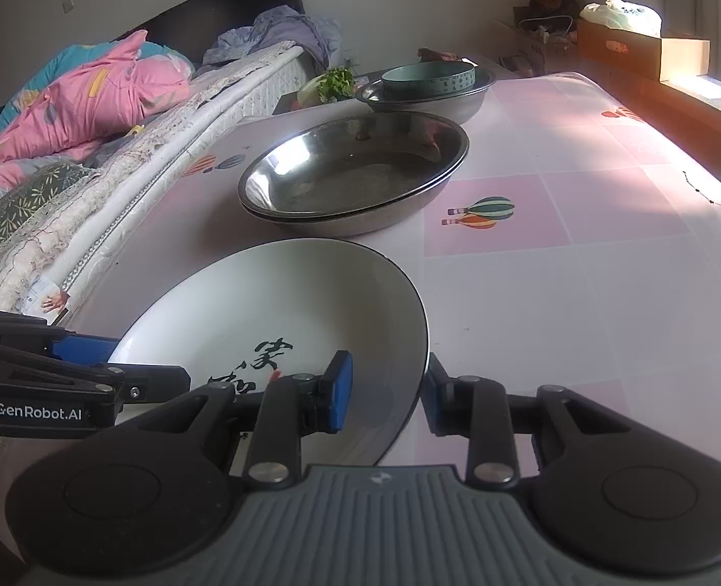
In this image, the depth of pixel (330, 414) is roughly 9.6 cm.
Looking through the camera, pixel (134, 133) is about 66.7 cm away.
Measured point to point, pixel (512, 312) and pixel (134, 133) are 81.8 cm apart.
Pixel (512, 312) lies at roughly 19.6 cm from the camera.
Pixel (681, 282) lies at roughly 17.2 cm from the camera.
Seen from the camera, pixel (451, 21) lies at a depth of 146.9 cm.
